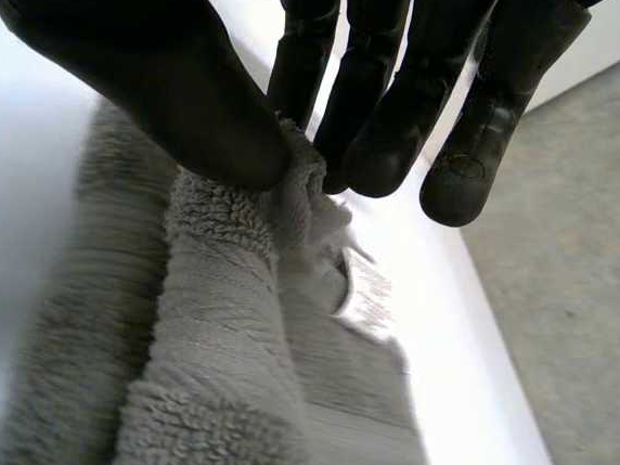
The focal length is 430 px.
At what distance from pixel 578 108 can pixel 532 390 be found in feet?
1.544

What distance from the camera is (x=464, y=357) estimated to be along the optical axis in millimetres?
446

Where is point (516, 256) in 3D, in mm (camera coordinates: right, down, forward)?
(332, 38, 678)

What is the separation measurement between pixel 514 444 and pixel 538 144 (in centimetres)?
50.4

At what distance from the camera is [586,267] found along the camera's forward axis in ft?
1.992

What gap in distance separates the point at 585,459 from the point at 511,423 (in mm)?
145

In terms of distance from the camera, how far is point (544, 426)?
0.564 m

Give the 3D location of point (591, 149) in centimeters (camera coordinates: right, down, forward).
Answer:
(45.1, -13.4, 66.8)

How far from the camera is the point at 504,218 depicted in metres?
0.717

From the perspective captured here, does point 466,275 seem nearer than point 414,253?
No

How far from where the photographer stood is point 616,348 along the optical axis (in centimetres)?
54.8

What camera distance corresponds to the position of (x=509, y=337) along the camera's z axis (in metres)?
0.635

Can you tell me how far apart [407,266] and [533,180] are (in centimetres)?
42.0

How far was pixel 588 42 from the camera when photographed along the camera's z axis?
657 millimetres

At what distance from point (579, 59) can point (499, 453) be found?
623 millimetres

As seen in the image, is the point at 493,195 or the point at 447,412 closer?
the point at 447,412

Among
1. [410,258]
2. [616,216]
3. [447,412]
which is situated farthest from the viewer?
[616,216]

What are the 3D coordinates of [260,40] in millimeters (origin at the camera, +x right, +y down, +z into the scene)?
(-44, -171, 377)

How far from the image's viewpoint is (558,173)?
68.7 cm

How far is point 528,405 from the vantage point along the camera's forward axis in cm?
58.0

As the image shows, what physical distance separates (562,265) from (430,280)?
0.292 metres

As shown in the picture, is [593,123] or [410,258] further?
[593,123]

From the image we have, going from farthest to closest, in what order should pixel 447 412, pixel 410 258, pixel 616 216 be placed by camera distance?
pixel 616 216, pixel 410 258, pixel 447 412
